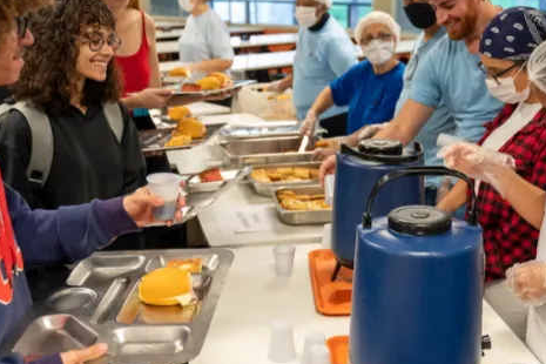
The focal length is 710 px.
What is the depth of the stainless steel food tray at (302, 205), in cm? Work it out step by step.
Endpoints: (274, 207), (331, 207)
Real span ≈ 21.6 cm
Apparent span = 331 − 274 = 57 px
Distance = focal length × real span ÷ apparent span = 710 × 21.6 ÷ 57 = 269.1 cm
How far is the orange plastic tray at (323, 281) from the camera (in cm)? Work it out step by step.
Endpoints: (327, 248), (334, 316)
Real span ≈ 19.9 cm
Apparent span = √((334 − 327)² + (316 − 248)²) = 68 px
Distance = focal length × real span ÷ apparent span = 710 × 19.9 ÷ 68 = 207.8 cm
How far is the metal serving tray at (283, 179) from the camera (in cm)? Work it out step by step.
Endpoints: (248, 182), (318, 177)
Real span ≈ 30.4 cm
Apparent span = √((318 − 248)² + (182 − 177)²) = 70 px
Distance = focal length × real span ÷ apparent span = 710 × 30.4 ÷ 70 = 308.3 cm
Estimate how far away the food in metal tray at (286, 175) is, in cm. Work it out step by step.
Endpoints: (250, 175), (315, 173)
Real span ≈ 30.1 cm
Apparent span = √((315 − 250)² + (175 − 173)²) = 65 px
Distance = focal length × real span ÷ apparent span = 710 × 30.1 ÷ 65 = 328.8 cm
